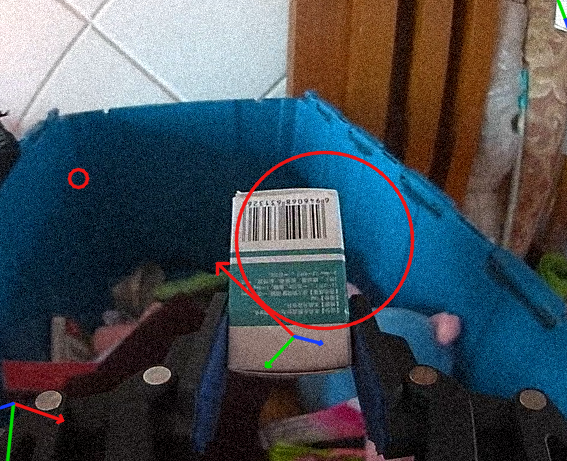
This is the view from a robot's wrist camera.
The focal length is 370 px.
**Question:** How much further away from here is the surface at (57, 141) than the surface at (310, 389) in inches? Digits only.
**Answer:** 8.4

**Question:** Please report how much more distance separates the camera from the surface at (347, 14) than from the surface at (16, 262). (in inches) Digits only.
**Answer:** 13.8

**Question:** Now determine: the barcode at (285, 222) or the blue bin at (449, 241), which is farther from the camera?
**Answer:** blue bin

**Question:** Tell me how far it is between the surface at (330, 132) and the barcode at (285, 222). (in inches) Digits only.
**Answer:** 13.6

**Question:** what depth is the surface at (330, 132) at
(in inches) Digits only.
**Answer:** 17.3

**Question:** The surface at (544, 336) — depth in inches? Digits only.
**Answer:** 6.2

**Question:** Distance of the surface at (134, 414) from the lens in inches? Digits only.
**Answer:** 2.6

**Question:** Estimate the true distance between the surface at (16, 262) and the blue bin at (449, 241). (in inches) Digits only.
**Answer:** 15.2

